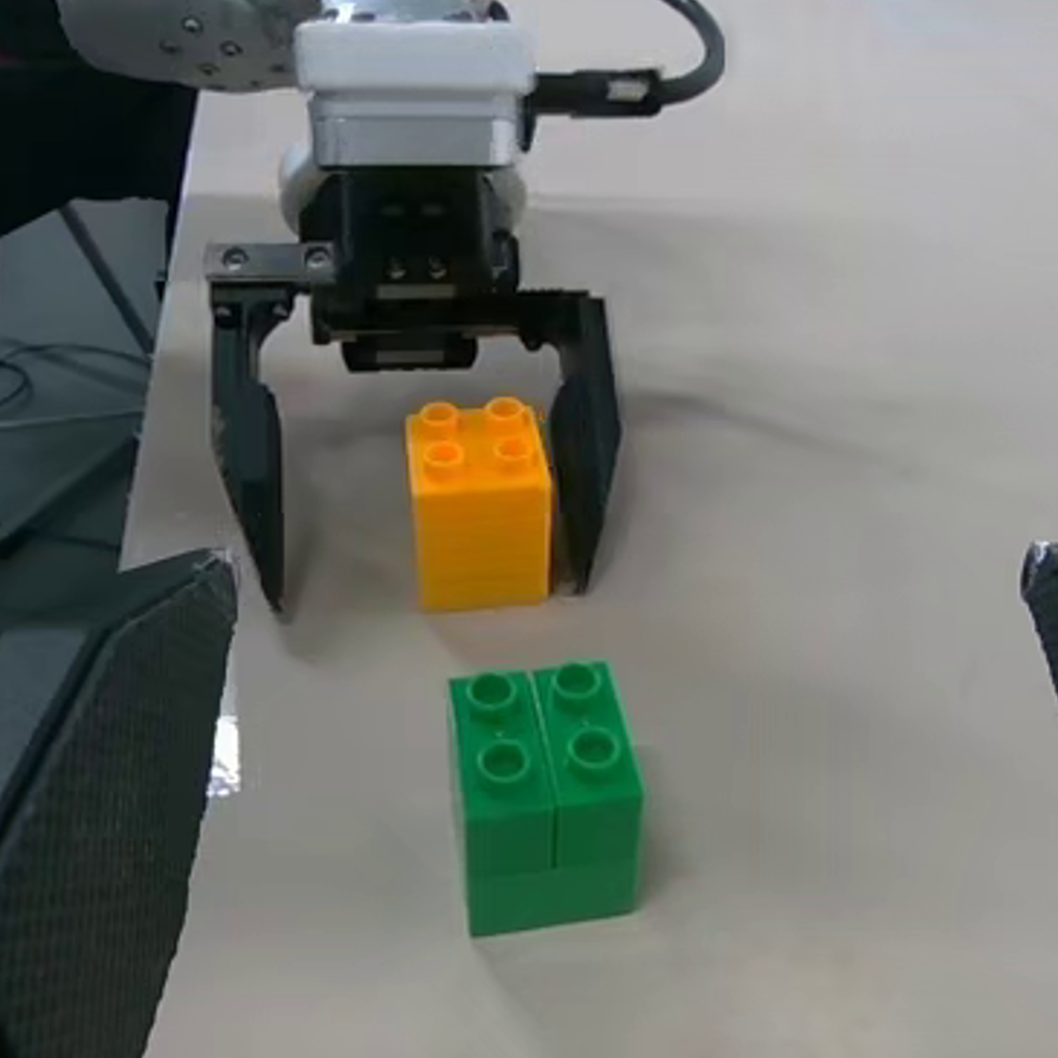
Determine the physical width of the green cube.
[a] 0.5 inches
[b] 1.2 inches
b
How far away from the viewer does the green cube sit?
[a] 0.8 inches
[b] 1.7 inches
[c] 3.5 inches
[d] 7.3 inches
d
Sanity check: how long is the green cube really?
[a] 1.2 inches
[b] 2.8 inches
[c] 1.8 inches
[d] 0.7 inches
c
